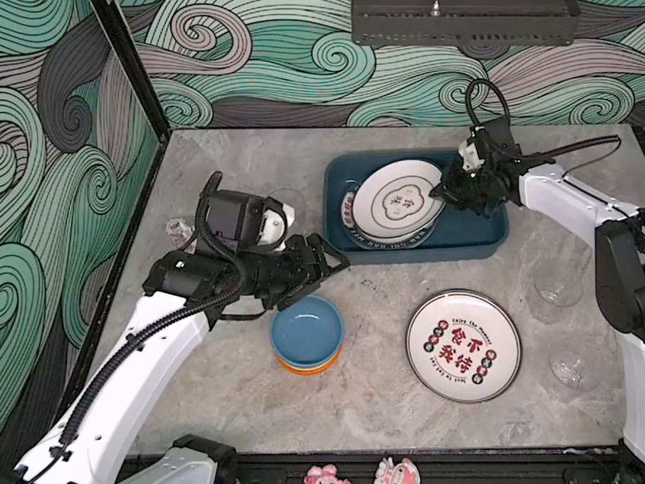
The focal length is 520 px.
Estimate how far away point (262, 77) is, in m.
1.19
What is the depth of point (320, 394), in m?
0.85
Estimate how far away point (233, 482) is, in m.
0.68
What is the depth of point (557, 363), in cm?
87.8
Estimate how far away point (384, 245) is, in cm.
100.6
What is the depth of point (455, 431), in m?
0.81
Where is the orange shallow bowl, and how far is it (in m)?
(305, 371), 0.826 m
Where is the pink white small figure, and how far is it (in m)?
(401, 480), 0.734 m
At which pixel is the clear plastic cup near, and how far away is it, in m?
(572, 369), 0.873 m
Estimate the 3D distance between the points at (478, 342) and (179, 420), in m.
0.51
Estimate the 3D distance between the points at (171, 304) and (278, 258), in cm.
17.6
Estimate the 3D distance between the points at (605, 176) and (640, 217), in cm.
60.2
